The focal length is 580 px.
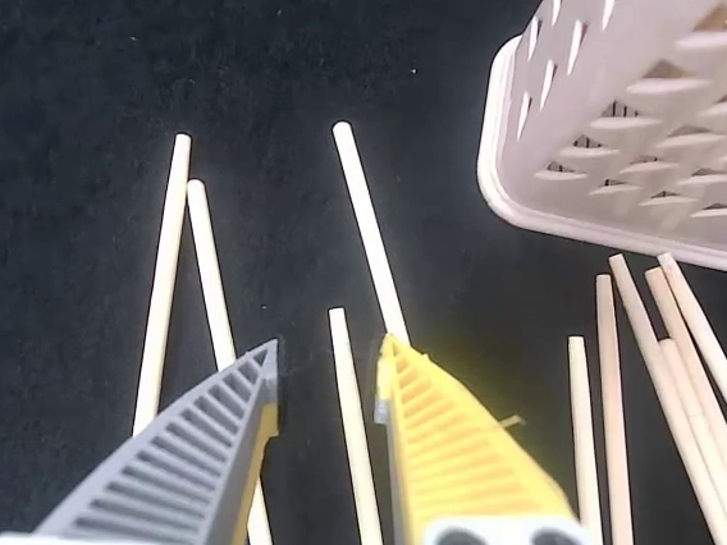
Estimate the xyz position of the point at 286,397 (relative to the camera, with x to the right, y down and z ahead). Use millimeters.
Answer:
(-22, 36, 168)

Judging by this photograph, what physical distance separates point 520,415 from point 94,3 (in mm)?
191

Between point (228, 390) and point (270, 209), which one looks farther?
point (270, 209)

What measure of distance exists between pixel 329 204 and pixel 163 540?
0.396ft

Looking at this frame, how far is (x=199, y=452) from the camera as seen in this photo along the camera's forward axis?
3.87 inches

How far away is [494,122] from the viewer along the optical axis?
0.191 m

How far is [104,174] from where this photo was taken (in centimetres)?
17.9

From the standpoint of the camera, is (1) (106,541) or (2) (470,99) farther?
(2) (470,99)

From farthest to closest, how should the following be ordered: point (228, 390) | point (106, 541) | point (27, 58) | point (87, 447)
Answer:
1. point (27, 58)
2. point (87, 447)
3. point (228, 390)
4. point (106, 541)

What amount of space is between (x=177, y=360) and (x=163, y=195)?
51 mm

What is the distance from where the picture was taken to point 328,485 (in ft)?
0.535

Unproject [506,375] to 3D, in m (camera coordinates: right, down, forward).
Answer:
(0.043, 0.031, 0.176)

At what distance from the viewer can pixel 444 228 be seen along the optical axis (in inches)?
7.30

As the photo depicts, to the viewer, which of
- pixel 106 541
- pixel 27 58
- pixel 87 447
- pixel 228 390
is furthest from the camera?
pixel 27 58

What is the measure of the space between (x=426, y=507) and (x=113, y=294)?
12.1cm

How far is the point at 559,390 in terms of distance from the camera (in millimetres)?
176

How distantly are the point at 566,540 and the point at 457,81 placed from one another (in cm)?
15.8

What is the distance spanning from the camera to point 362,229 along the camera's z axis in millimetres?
182

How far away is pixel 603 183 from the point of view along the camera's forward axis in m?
0.158

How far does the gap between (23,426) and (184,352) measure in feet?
0.155

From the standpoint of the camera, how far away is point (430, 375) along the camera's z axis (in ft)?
0.396

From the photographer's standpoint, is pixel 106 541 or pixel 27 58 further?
pixel 27 58

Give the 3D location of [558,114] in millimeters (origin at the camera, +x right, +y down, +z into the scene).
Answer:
(48, -39, 144)
